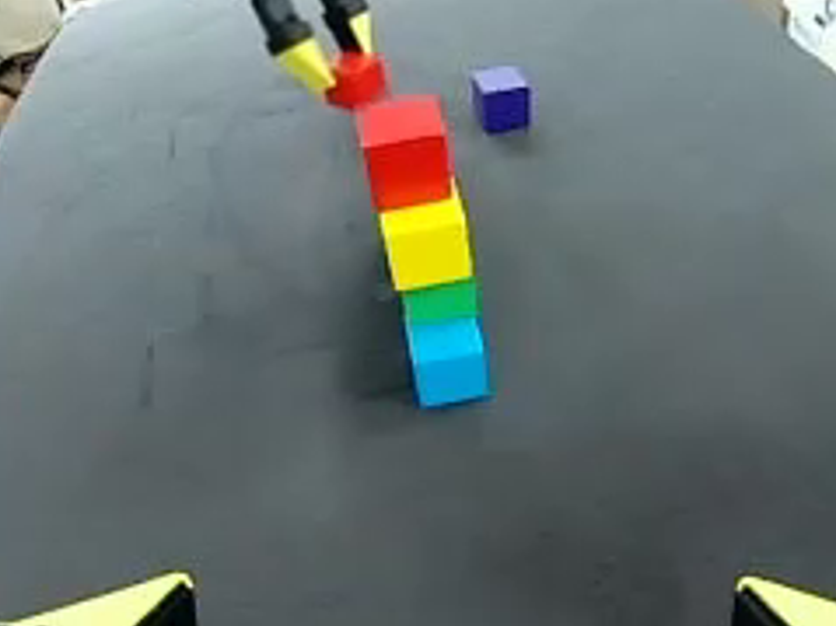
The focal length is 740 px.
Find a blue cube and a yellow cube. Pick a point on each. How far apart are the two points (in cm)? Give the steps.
Blue cube: pixel (445, 347), depth ≈ 30.7 cm
Yellow cube: pixel (431, 253), depth ≈ 27.7 cm
Gap across the image ≈ 3.7 cm
Depth gap = 30.7 - 27.7 = 3.0 cm
Distance = sqrt(gap across the image^2 + depth gap^2) = sqrt(3.7^2 + 3.0^2) = 4.8 cm
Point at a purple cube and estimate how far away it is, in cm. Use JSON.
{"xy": [501, 92], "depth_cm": 44.8}
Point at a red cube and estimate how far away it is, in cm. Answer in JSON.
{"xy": [400, 131], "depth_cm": 26.3}
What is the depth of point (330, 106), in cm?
51.0
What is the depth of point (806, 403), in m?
0.307
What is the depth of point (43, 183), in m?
0.485
